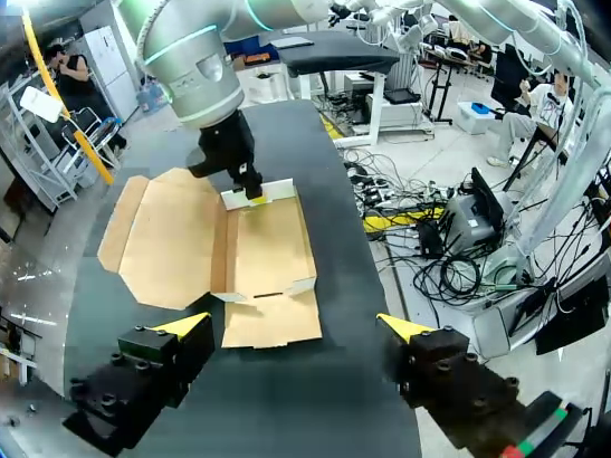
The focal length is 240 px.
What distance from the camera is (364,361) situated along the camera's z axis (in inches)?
10.82

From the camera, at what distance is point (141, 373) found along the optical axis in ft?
0.17

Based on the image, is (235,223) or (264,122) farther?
(264,122)

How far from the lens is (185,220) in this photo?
340mm

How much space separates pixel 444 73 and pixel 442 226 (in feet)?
11.64

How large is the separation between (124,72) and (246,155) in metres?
4.76

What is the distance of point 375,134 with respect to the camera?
1655mm

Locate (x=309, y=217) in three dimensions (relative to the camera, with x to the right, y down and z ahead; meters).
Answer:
(0.008, -0.021, 0.414)

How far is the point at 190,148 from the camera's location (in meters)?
0.59

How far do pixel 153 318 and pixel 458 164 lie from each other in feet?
6.87

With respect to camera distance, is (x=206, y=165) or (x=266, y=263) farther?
(x=266, y=263)

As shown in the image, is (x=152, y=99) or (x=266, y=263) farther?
(x=152, y=99)

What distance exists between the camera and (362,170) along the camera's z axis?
1.54 metres

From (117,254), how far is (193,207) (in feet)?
0.50

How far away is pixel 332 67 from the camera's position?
1.11 metres

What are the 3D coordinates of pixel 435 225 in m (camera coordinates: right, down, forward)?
(0.699, -0.024, 1.138)

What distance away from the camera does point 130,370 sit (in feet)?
0.17
